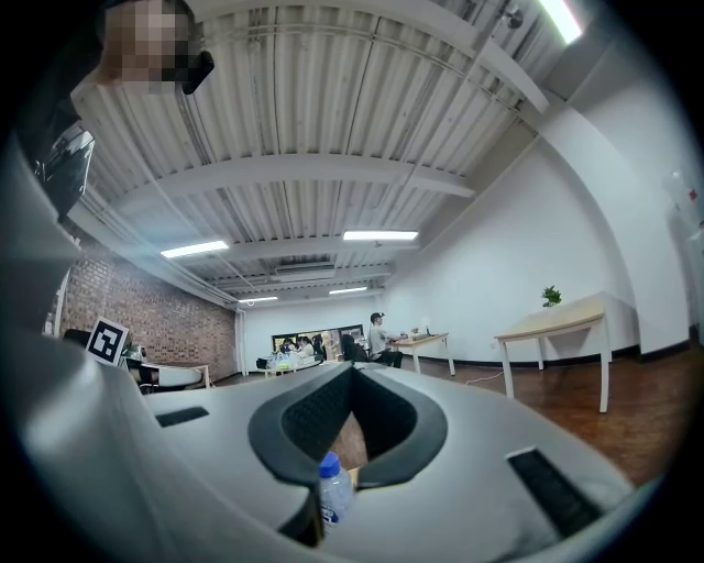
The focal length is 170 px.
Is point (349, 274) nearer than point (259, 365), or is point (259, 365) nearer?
point (259, 365)

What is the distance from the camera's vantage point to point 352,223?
9.531ft

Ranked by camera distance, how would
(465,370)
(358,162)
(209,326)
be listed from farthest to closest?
(209,326) → (465,370) → (358,162)

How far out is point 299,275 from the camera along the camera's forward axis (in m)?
3.773

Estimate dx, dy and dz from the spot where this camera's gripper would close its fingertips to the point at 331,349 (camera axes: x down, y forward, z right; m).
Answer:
(2.426, 5.351, -0.771)

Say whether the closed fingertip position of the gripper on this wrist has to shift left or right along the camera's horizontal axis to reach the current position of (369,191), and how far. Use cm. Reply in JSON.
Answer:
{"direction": "right", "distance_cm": 22.0}

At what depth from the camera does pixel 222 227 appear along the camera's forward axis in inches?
88.48

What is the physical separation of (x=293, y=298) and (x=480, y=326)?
185.36 inches

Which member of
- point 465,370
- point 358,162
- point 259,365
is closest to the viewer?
point 358,162

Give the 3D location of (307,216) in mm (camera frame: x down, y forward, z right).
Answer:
(-969, 2494, -738)

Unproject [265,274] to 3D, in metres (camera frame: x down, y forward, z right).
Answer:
(-0.080, 4.132, -2.355)

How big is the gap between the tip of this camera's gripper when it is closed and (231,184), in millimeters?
2033

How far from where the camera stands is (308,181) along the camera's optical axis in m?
1.905

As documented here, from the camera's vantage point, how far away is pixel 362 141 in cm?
151.1

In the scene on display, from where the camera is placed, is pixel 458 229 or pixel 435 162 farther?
pixel 458 229

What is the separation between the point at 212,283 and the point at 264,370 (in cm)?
341.7

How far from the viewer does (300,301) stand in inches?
196.81

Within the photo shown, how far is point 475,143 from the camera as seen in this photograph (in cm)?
151.7

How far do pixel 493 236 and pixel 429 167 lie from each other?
133.4 cm

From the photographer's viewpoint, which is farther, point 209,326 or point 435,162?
point 209,326

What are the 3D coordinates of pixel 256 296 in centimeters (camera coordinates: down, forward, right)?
(58.5, 469.0, -299.3)

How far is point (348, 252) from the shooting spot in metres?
3.900

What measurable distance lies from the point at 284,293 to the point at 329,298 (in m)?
1.414

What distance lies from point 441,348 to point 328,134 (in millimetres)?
4089

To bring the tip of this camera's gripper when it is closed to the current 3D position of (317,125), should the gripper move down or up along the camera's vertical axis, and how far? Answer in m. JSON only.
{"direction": "up", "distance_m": 1.528}

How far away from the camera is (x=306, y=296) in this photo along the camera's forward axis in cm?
501.0

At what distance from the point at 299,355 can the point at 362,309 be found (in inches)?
135.62
